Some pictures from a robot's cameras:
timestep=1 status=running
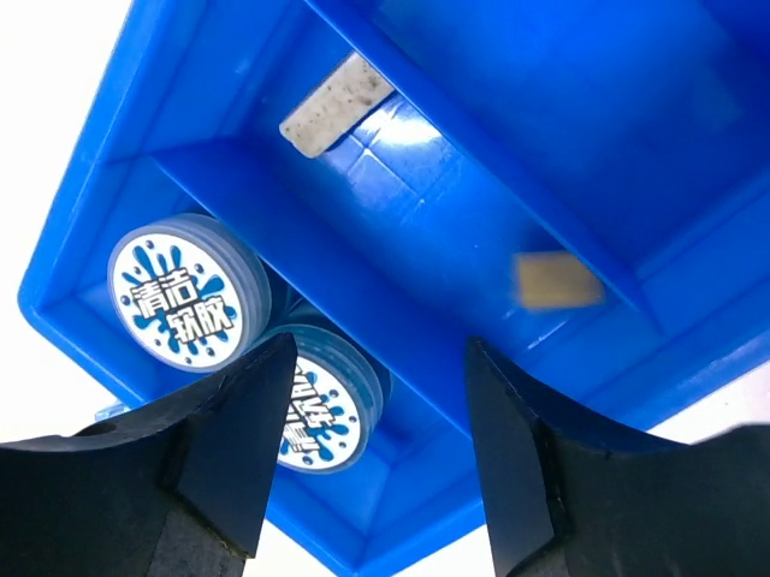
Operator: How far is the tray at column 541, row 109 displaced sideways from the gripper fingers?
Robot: right 0.064 metres
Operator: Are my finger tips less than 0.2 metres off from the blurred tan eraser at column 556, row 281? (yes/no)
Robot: yes
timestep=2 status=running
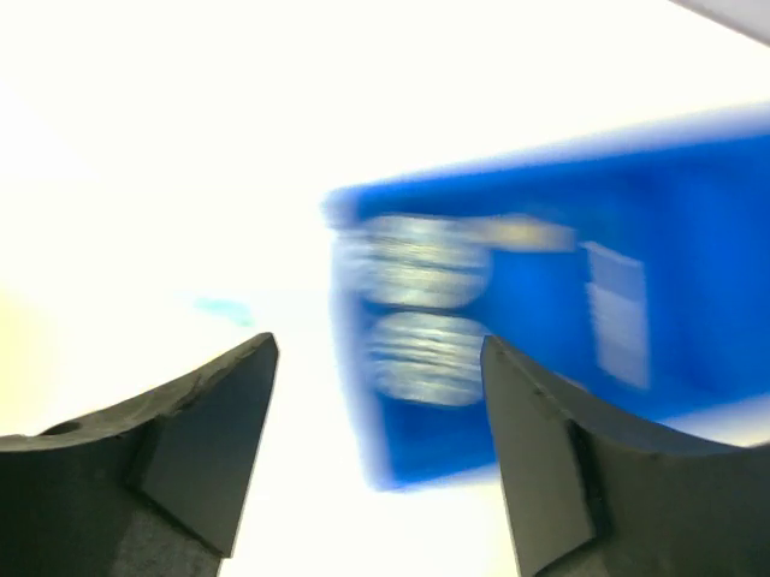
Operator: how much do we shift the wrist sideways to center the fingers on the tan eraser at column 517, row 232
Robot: right 0.100 metres
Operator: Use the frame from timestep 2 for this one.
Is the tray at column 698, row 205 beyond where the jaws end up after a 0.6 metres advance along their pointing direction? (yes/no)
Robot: no
